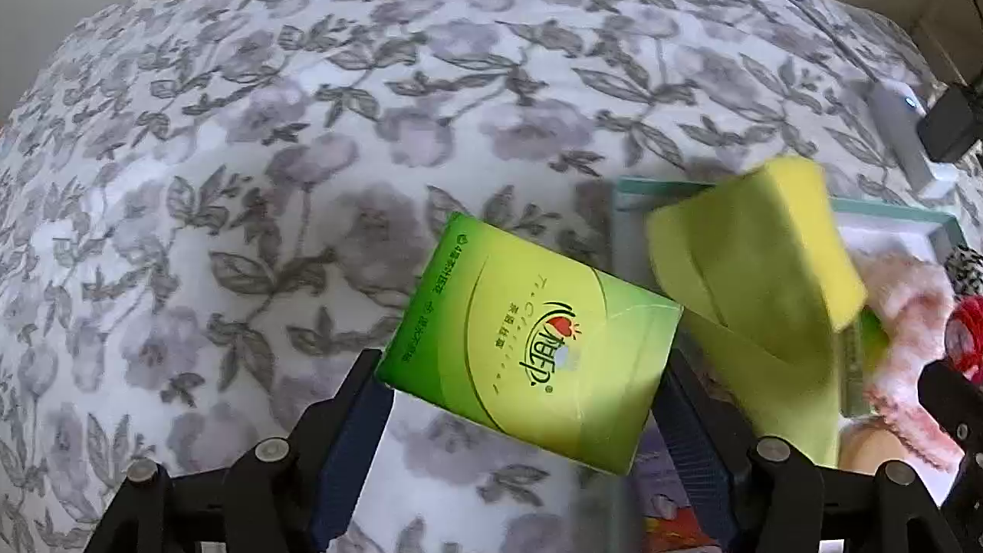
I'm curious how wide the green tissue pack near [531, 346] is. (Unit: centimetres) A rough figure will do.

I'd say 4 centimetres.

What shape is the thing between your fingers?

It is a rectangular, box-like pack.

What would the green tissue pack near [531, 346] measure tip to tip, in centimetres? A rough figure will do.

I make the green tissue pack near [531, 346] about 6 centimetres.

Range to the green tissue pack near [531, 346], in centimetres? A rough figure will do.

I'd estimate 10 centimetres.

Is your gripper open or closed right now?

Partly open, around a green pack

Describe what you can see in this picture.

My two dark gripper fingers hold a green and yellow pack with a red heart logo above a white cloth with a grey-purple floral pattern, next to a bin containing a yellow cloth-like item, something pink and fuzzy, and other items.

